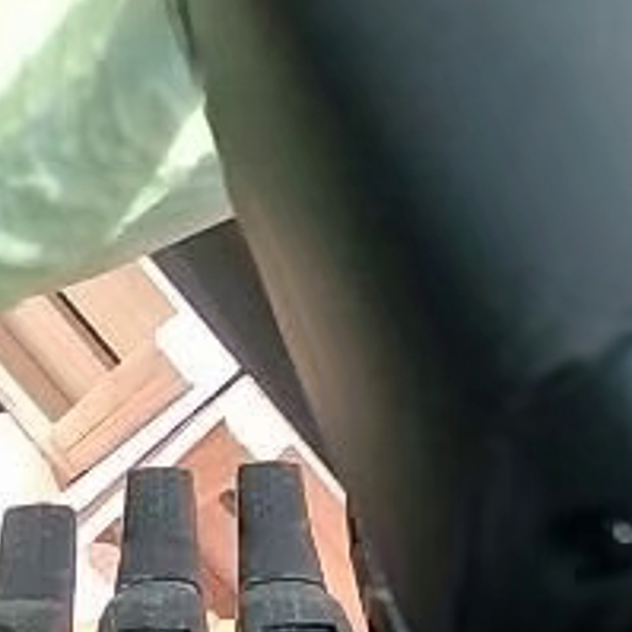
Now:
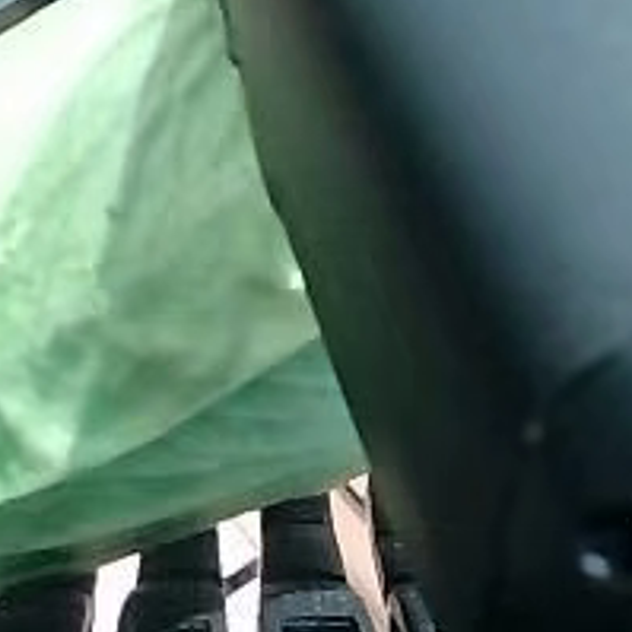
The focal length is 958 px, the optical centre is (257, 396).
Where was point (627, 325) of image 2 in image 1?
moved
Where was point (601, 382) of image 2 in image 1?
on the gripper
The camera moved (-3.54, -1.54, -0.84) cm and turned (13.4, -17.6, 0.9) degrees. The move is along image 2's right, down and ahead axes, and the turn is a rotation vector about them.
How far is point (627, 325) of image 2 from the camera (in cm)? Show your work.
Same point in image 1: it moved, so can't triangulate
Estimated depth ≈ 5.2 cm
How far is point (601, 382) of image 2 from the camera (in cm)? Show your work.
Same point in image 1: it moves with the camera, so can't triangulate
Estimated depth ≈ 5.2 cm
